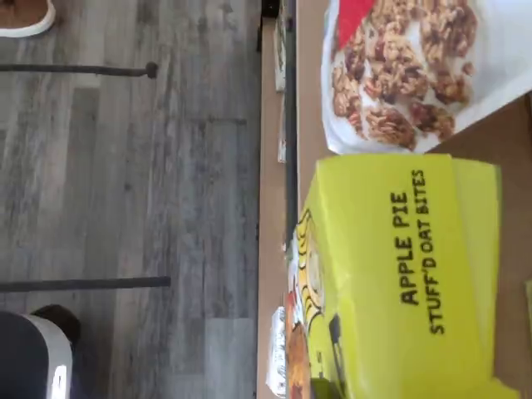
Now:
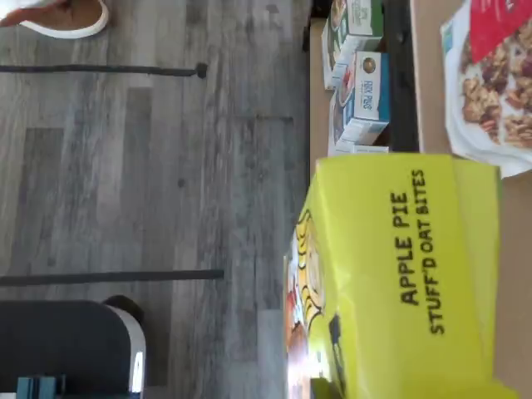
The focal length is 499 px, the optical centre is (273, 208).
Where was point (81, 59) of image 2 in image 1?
[26, 59]
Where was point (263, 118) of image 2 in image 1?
[215, 120]
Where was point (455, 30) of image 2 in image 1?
[330, 15]
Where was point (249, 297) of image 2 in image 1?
[197, 305]
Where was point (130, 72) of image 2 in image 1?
[77, 72]
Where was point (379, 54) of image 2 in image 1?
hidden
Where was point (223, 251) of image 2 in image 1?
[170, 257]
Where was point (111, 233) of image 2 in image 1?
[53, 240]
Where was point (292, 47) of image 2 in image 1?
[246, 48]
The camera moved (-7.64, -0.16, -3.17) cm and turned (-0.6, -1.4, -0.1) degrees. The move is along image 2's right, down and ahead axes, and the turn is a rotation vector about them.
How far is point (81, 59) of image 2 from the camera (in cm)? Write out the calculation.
Same point in image 1: (26, 59)
Lens distortion: small
Without the rotation = (26, 59) rotated by (0.6, 1.4, 0.1) degrees = (41, 55)
Disparity in x = 41 - 81 = -40 px
Pixels from centre = 41 - 273 = -232 px
Depth = (focal length * move right - pixels from centre * move ahead) / disparity = (499 * (-7.64) - (-232) * (-3.17)) / (-40) = (-3812.36 - 735.44) / (-40) = -4547.8 / (-40) = 113.7 cm
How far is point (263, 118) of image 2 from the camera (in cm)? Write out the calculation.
Same point in image 1: (215, 120)
Lens distortion: small
Without the rotation = (215, 120) rotated by (0.6, 1.4, 0.1) degrees = (227, 115)
Disparity in x = 227 - 263 = -36 px
Pixels from centre = 227 - 273 = -46 px
Depth = (focal length * move right - pixels from centre * move ahead) / disparity = (499 * (-7.64) - (-46) * (-3.17)) / (-36) = (-3812.36 - 145.82) / (-36) = -3958.18 / (-36) = 109.9 cm
